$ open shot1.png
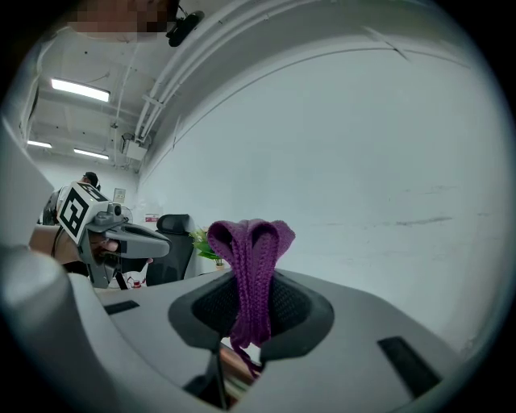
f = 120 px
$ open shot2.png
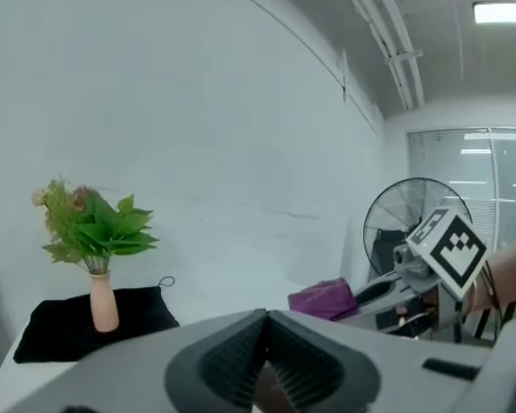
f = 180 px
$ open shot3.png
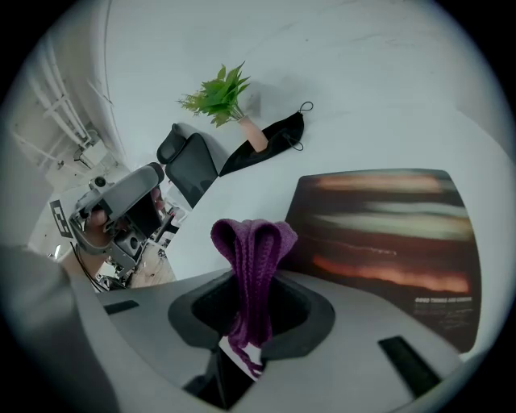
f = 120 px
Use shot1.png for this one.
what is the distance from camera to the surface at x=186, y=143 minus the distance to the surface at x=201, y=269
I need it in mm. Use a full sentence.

Measured from the camera, the surface at x=186, y=143 sits behind the surface at x=201, y=269 by 382 millimeters.

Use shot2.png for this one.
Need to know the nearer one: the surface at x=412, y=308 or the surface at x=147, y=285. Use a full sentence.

Depth-wise, of the surface at x=412, y=308 and the surface at x=147, y=285, the nearer is the surface at x=412, y=308.

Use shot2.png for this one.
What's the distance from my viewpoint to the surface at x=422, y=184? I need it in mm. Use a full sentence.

The z-distance from the camera to the surface at x=422, y=184 is 916 millimeters.

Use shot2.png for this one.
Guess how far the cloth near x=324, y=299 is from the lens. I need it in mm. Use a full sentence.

From where the picture was taken, the cloth near x=324, y=299 is about 169 millimeters away.

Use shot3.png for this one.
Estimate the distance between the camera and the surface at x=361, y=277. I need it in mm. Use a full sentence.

The surface at x=361, y=277 has a depth from the camera of 80 millimeters.

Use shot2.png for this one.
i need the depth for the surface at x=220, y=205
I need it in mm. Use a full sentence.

Relative to the camera, the surface at x=220, y=205 sits at a depth of 599 millimeters.

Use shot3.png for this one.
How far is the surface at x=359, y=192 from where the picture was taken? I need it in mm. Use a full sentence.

The range from the camera to the surface at x=359, y=192 is 126 millimeters.

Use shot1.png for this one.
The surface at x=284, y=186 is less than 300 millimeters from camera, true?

No.

